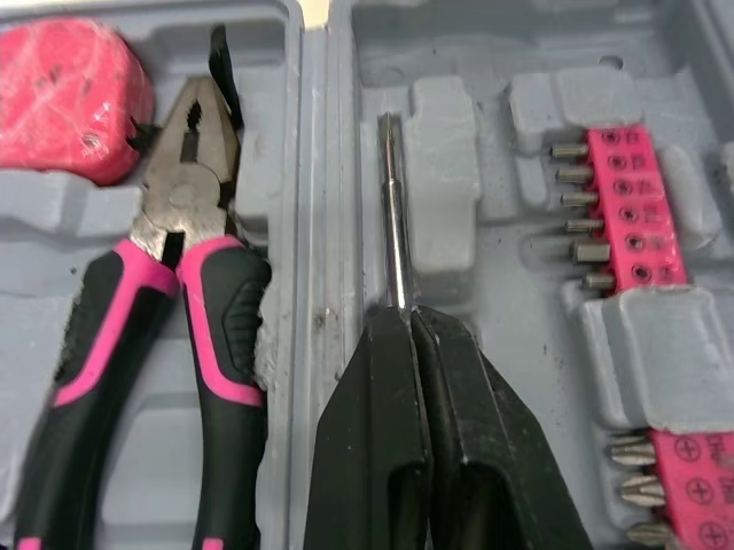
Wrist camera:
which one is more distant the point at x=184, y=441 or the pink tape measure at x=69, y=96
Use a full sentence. Between the point at x=184, y=441 and the pink tape measure at x=69, y=96, the object deeper in the scene is the pink tape measure at x=69, y=96.
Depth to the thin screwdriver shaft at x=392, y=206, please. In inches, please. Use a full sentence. In this image, the depth of the thin screwdriver shaft at x=392, y=206 is roughly 4.6 inches.
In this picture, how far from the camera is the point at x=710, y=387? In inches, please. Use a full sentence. The point at x=710, y=387 is at a depth of 3.7 inches.
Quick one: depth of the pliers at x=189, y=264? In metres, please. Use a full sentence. The distance from the camera to the pliers at x=189, y=264 is 0.111 metres.
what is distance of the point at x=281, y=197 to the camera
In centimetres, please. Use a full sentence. The point at x=281, y=197 appears at a camera distance of 12.0 centimetres.
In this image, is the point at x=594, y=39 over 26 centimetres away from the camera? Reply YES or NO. NO
